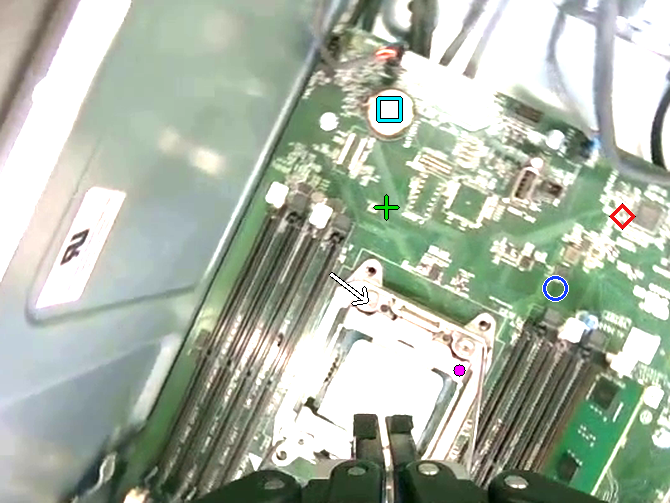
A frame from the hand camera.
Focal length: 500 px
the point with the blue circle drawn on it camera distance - 21.8 centimeters
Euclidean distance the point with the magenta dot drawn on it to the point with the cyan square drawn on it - 11.7 centimeters
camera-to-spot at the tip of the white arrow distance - 21.9 centimeters
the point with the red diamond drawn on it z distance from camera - 21.5 centimeters
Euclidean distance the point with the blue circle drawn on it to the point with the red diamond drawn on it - 4.3 centimeters
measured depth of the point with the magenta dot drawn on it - 21.5 centimeters
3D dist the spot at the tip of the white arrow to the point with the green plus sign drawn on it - 4.3 centimeters
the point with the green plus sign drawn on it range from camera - 22.4 centimeters
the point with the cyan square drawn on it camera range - 21.7 centimeters
